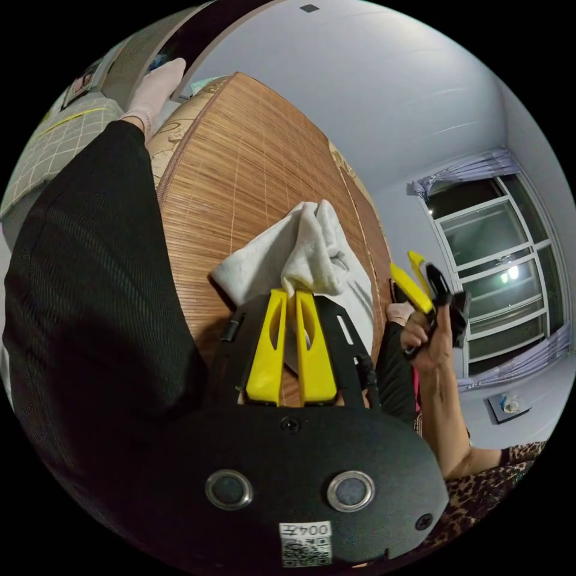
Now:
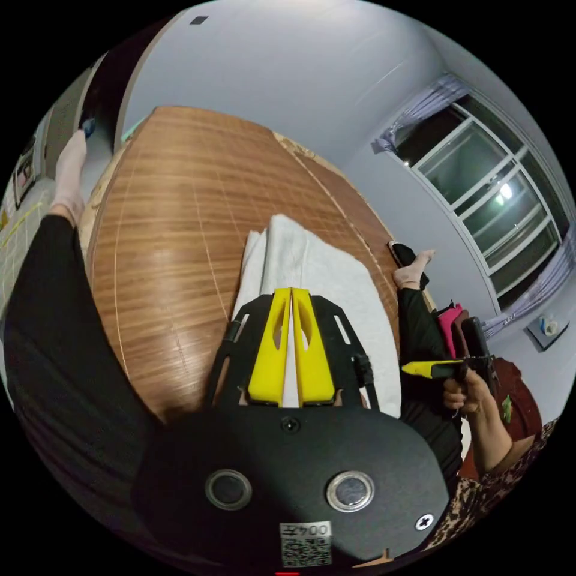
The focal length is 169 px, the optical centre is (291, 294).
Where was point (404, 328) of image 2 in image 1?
[382, 354]
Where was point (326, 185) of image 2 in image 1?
[357, 209]
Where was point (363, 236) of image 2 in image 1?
[374, 266]
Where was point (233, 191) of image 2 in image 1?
[292, 186]
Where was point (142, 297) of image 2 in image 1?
[206, 246]
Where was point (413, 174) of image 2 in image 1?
[433, 226]
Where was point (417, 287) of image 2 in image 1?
[403, 324]
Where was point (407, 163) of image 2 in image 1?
[431, 212]
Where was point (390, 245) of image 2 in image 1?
[392, 281]
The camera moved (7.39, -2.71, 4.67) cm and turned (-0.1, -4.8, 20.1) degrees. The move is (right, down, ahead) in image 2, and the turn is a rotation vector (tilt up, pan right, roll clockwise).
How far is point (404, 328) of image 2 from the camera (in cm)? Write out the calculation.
Same point in image 1: (382, 354)
Lens distortion: too large to triangulate
Depth ~ 48.0 cm
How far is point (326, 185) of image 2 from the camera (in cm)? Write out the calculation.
Same point in image 1: (357, 209)
Lens distortion: too large to triangulate
Depth ~ 76.1 cm
